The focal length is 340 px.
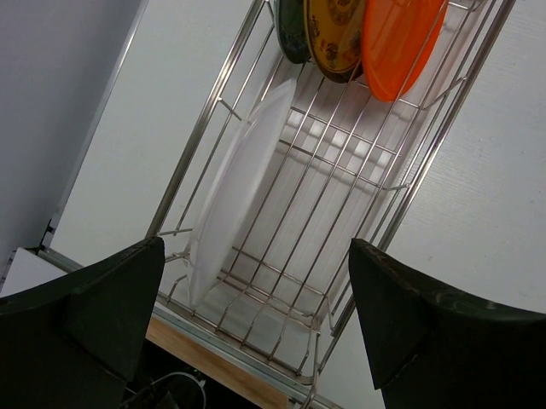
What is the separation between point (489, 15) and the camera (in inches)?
14.16

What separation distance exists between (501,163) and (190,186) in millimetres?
355

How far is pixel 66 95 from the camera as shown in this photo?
1.391 feet

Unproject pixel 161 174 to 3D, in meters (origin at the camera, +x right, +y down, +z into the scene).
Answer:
(-0.135, -0.043, 0.431)

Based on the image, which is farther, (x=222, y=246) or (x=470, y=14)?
(x=470, y=14)

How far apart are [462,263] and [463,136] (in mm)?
141

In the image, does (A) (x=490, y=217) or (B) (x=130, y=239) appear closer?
(A) (x=490, y=217)

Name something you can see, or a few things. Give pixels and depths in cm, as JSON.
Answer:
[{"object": "dark teal plate", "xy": [292, 29], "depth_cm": 28.9}, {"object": "white plate", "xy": [244, 184], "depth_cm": 18.7}, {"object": "orange plate", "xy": [402, 43], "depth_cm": 33.8}, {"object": "yellow-brown plate", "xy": [337, 34], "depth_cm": 31.3}]

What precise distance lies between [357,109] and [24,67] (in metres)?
0.376

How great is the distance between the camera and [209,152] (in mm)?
411

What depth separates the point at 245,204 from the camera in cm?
18.5

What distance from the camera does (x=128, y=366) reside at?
0.113 meters

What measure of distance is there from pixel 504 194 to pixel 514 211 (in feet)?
0.069

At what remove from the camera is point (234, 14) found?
1.354ft

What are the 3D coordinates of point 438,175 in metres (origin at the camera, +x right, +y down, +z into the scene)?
(0.192, -0.036, 0.373)

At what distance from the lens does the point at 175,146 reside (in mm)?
427

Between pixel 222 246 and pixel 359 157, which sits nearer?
pixel 222 246

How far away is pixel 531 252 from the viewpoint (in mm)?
357
